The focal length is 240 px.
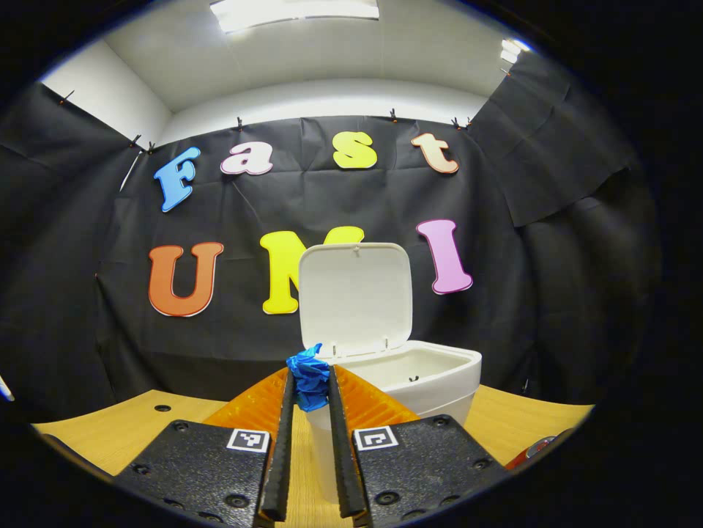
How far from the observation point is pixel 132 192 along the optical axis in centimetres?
60.1

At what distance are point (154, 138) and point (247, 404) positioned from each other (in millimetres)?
1501

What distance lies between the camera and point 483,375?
0.66 meters

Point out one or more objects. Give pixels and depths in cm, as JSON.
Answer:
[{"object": "blue crumpled paper", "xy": [308, 377], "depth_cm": 12.9}]

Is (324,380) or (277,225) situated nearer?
(324,380)

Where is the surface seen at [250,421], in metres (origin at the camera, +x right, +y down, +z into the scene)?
(-0.040, 0.077, 0.072)

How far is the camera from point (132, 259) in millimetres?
550

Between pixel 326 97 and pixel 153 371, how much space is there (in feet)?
5.57

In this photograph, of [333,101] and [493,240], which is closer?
[493,240]

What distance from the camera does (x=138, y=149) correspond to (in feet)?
2.06

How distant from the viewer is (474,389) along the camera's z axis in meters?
0.20

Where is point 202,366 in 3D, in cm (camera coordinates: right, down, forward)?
(-42.2, 34.4, 52.1)

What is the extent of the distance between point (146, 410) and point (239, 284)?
21.10 inches

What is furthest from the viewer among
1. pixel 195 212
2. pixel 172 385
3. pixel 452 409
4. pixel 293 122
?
pixel 293 122

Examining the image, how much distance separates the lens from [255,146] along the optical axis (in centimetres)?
81.1

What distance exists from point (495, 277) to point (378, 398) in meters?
0.82

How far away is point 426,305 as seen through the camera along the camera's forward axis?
2.447ft

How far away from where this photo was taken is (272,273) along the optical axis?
659 mm
